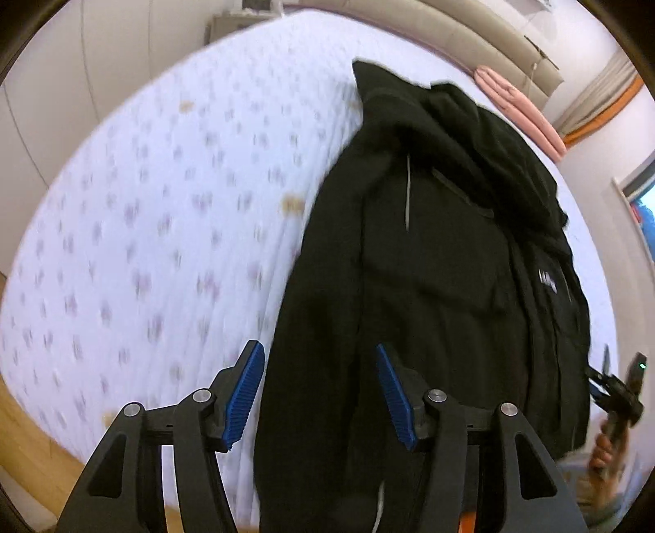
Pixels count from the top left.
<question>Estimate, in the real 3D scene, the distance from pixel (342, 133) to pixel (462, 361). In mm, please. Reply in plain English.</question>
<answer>Best guess: 263 mm.</answer>
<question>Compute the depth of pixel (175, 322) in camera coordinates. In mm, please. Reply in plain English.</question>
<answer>Maybe 141 mm.</answer>
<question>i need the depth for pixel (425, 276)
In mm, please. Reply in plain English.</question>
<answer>It's 180 mm away.</answer>
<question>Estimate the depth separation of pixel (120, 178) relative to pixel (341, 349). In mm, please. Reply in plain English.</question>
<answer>Roughly 22 mm.</answer>
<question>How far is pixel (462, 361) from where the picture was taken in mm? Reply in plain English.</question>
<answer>I'd say 161 mm.</answer>
